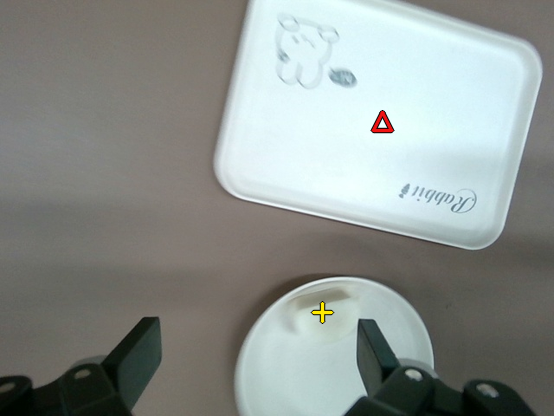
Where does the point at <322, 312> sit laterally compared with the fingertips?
Right 5.3 centimeters.
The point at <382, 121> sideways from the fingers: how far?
Right 11.3 centimeters.
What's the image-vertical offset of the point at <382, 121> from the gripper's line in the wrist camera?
Up 13.7 centimeters.
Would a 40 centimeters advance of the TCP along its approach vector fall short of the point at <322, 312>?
No.
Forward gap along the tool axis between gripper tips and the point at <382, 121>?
18.6 centimeters.
